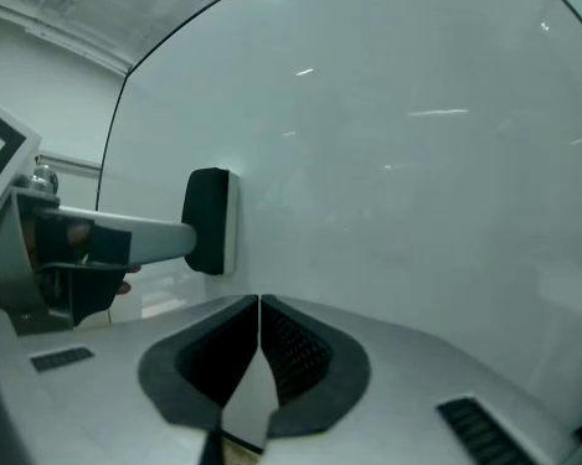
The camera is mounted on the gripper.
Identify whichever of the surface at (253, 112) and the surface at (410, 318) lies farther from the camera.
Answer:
surface at (253, 112)
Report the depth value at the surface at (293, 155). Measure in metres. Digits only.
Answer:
0.166
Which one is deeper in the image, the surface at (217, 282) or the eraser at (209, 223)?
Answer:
surface at (217, 282)
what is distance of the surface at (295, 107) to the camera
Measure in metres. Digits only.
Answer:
0.163
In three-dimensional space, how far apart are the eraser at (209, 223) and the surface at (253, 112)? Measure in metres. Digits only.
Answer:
0.134
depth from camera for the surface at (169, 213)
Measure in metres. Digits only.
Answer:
0.229
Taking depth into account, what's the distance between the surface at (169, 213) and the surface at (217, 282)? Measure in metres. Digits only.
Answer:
0.125
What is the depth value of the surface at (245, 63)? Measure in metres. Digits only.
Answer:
0.184
